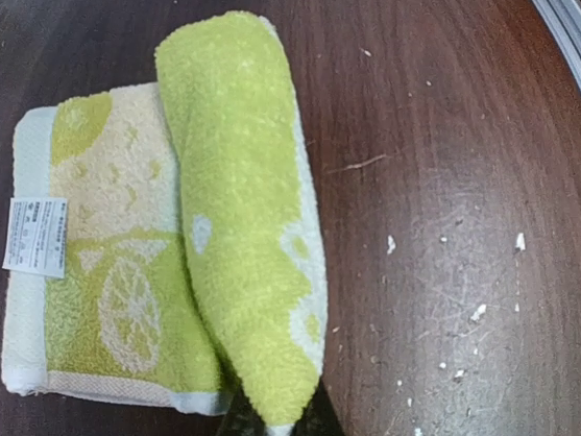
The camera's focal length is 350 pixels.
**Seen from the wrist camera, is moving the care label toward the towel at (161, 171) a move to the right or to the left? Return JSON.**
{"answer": "right"}

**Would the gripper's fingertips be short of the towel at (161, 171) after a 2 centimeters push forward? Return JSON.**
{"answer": true}

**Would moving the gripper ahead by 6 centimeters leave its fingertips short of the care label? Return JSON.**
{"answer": false}

